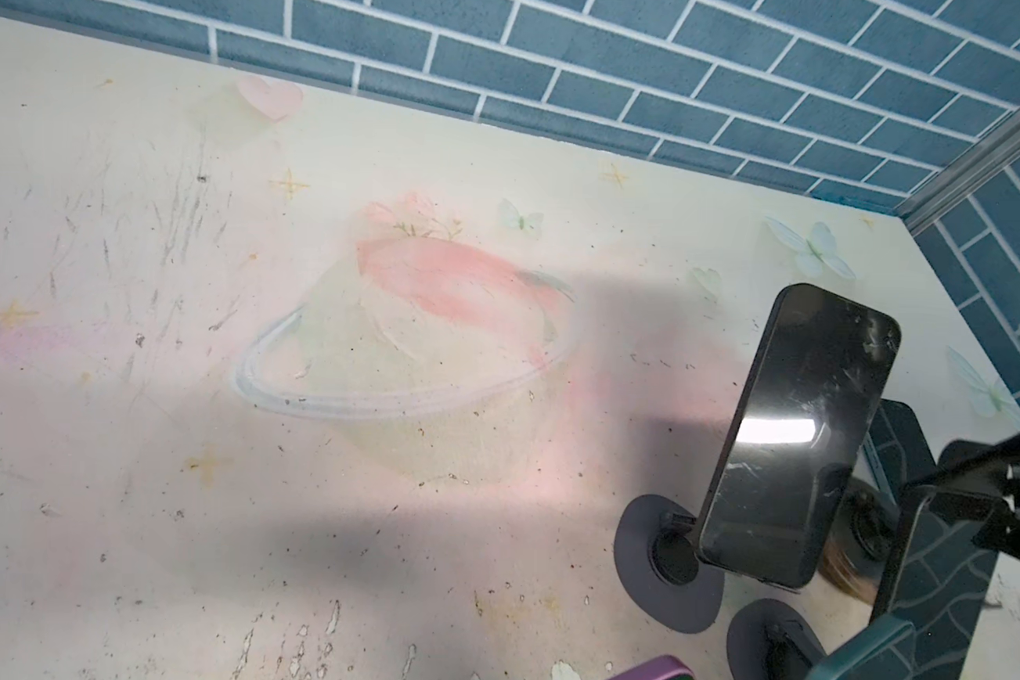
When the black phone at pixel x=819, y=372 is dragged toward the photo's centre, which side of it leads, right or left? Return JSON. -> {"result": "left"}
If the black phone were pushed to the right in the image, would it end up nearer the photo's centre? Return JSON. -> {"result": "no"}
